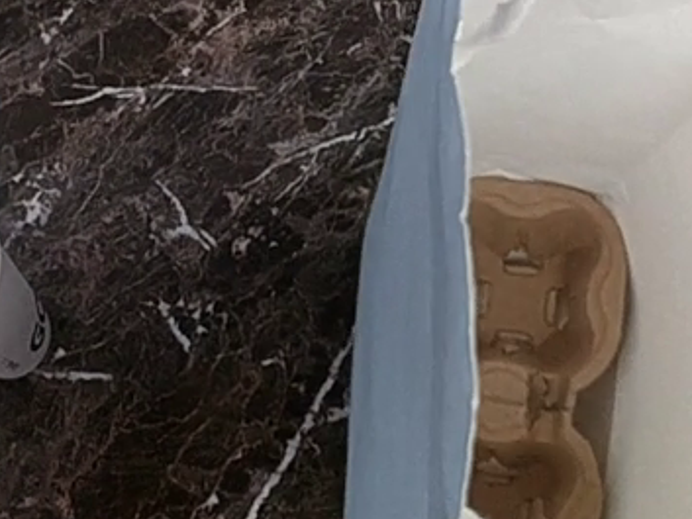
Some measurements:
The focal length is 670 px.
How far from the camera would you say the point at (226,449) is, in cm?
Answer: 40 centimetres.
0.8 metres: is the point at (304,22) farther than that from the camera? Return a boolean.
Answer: False
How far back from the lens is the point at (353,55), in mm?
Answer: 523 millimetres.
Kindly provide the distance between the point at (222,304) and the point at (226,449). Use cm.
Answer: 9 centimetres.
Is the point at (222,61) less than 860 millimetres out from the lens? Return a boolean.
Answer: True
